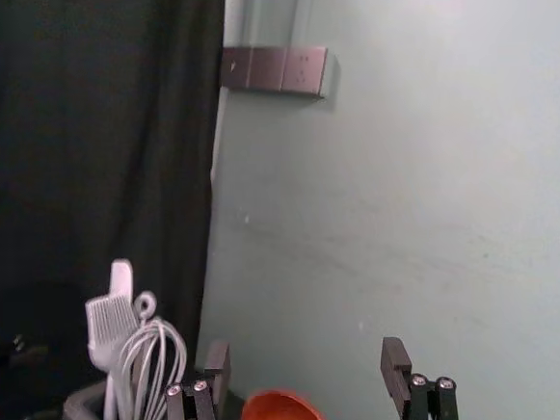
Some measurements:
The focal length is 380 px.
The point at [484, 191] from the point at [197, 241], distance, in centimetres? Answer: 61.9 cm
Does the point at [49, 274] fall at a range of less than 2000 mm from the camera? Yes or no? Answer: Yes
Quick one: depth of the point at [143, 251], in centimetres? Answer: 88.8 cm
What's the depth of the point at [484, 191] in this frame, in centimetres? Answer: 61.2 cm
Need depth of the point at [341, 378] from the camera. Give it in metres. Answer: 0.777 m
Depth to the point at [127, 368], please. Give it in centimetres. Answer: 27.0 cm
